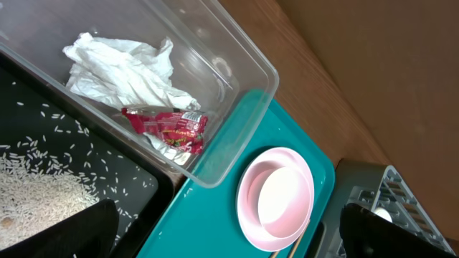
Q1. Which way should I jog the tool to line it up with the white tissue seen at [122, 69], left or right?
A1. left

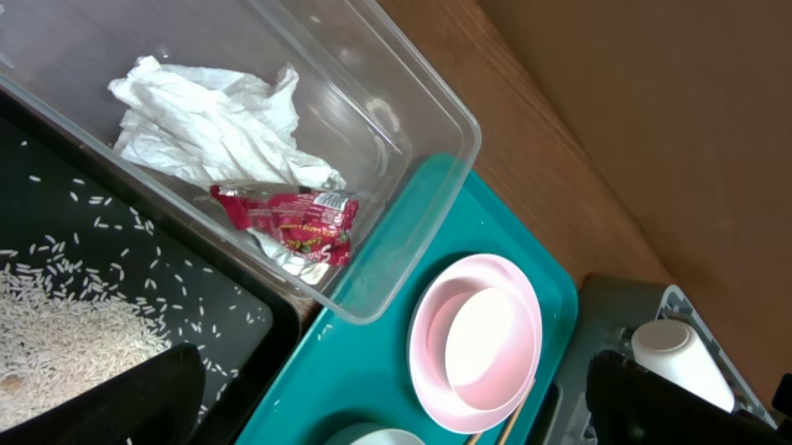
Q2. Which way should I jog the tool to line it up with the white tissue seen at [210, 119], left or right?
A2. left

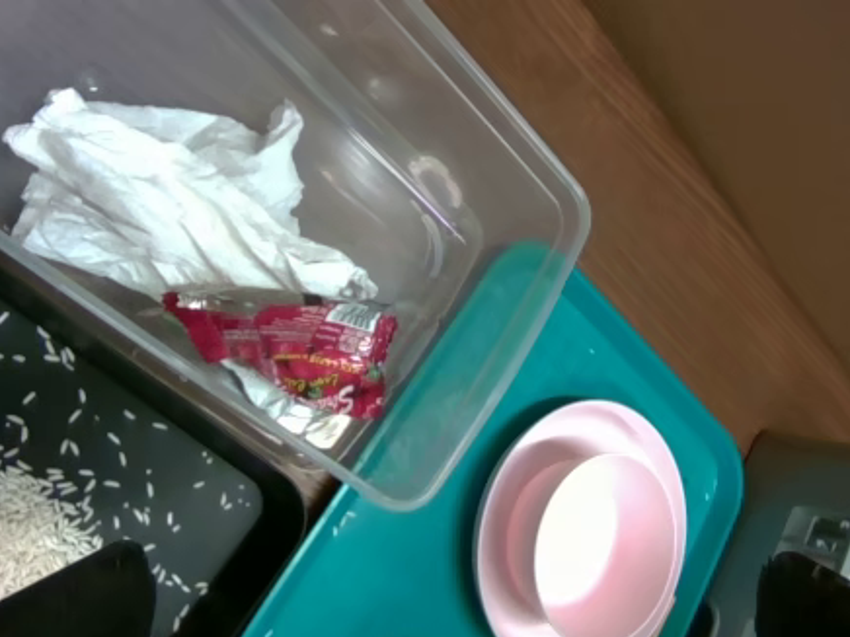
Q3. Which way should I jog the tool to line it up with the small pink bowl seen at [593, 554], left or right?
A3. right

